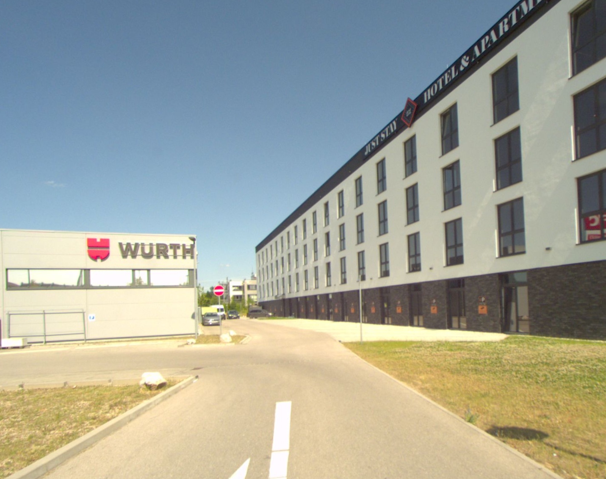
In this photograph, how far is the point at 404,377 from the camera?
8431 millimetres

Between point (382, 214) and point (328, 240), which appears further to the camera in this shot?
point (328, 240)

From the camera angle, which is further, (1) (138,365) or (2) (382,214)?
(2) (382,214)

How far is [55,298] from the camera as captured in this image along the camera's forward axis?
78.3ft

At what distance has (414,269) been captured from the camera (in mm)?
25041

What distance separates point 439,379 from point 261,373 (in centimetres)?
520

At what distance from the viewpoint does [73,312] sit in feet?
78.7

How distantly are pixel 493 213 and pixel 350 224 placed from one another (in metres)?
18.0

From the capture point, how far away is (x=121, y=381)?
435 inches

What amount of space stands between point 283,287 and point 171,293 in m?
35.9

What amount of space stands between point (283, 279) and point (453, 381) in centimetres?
5396

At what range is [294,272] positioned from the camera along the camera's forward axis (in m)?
54.2

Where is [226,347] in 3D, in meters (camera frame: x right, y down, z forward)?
(-3.53, 5.10, 18.02)

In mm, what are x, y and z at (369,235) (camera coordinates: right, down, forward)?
(5561, -288, 31100)

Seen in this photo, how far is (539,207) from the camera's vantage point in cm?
1545

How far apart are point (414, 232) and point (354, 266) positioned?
9.95 metres

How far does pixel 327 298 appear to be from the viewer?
40608mm

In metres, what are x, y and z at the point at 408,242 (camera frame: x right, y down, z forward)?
(7.22, 0.25, 25.63)

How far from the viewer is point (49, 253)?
2423cm

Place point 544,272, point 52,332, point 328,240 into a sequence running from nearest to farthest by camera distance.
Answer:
1. point 544,272
2. point 52,332
3. point 328,240

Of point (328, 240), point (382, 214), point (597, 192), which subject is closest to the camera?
point (597, 192)

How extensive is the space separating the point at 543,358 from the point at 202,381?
30.2 ft

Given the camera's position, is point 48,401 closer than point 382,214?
Yes
